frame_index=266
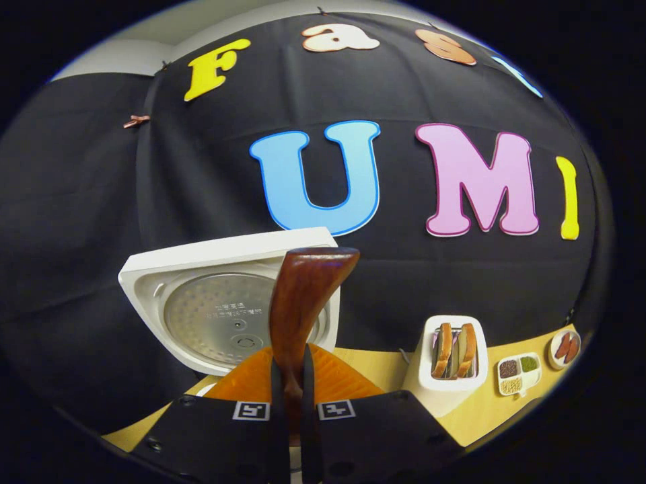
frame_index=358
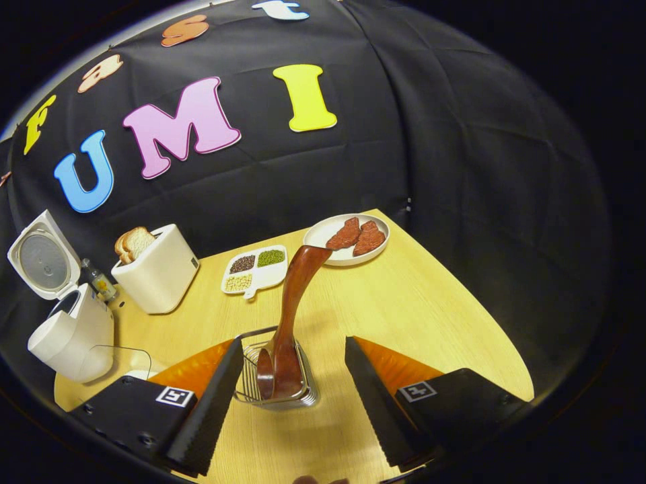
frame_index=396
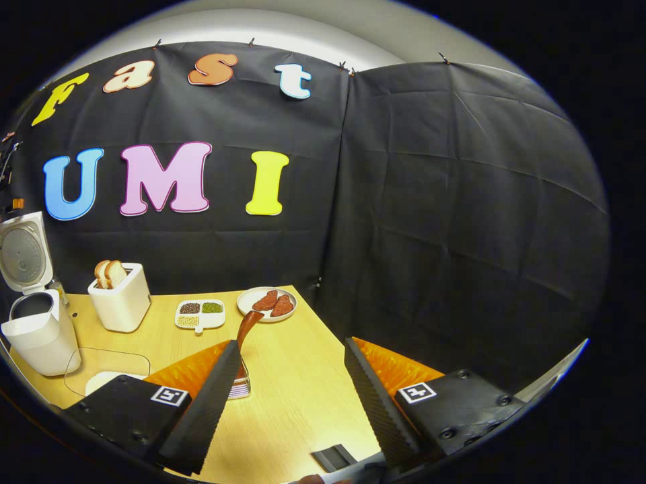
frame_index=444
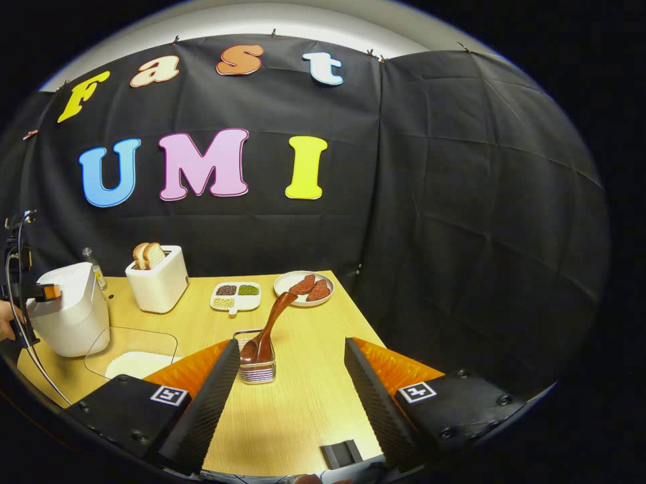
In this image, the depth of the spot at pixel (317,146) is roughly 80.8 cm.
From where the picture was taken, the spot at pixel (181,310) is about 50.8 cm away.
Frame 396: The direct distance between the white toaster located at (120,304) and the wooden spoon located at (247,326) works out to 37.5 cm.
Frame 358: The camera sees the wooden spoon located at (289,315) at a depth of 18.3 cm.
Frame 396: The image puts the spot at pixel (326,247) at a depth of 107.6 cm.
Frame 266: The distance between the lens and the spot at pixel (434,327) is 34.4 cm.
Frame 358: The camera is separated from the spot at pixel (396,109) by 61.1 cm.
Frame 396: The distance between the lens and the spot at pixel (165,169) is 58.1 cm.
